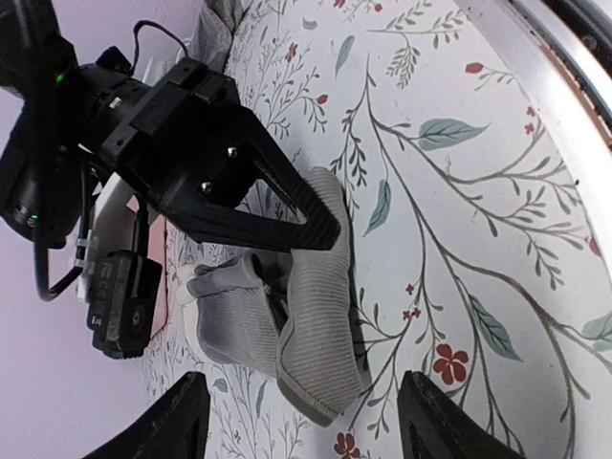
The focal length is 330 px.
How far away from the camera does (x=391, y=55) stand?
154 millimetres

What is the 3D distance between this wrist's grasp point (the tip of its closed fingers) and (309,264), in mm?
63

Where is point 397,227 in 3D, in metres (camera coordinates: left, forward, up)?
(-0.042, 0.140, -0.001)

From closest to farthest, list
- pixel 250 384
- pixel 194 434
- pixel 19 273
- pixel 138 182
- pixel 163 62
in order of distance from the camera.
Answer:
pixel 194 434, pixel 138 182, pixel 250 384, pixel 19 273, pixel 163 62

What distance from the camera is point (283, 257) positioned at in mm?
180

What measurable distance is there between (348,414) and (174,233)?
1.198ft

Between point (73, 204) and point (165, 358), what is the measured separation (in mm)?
330

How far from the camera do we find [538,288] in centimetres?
8.7

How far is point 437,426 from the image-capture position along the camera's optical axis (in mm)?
62

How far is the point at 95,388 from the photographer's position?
0.488 metres

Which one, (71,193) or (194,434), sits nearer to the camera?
(194,434)

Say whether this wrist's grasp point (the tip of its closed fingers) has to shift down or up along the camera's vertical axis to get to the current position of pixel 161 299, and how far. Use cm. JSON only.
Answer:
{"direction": "down", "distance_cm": 5.5}

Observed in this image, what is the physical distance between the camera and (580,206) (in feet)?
0.257

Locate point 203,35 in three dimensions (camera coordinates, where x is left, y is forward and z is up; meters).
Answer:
(0.139, 0.388, 0.263)

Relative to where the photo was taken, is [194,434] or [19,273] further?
[19,273]

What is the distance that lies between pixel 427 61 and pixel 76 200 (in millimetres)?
218

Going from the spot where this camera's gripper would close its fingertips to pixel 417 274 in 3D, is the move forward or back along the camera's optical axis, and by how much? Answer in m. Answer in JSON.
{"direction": "forward", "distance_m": 0.035}

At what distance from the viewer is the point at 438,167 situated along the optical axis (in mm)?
126

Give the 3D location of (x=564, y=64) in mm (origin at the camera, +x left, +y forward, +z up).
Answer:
(-97, 84, 60)

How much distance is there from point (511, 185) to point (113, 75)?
0.703 feet

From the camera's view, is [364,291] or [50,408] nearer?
[364,291]

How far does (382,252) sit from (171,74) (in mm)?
128

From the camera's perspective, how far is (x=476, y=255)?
0.355 feet

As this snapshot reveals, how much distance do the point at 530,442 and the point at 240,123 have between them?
0.594ft

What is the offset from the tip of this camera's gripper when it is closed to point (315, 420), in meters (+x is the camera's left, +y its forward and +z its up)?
(-0.005, 0.029, -0.032)

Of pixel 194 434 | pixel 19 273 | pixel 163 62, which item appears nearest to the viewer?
pixel 194 434

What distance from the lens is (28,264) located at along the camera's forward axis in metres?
0.495
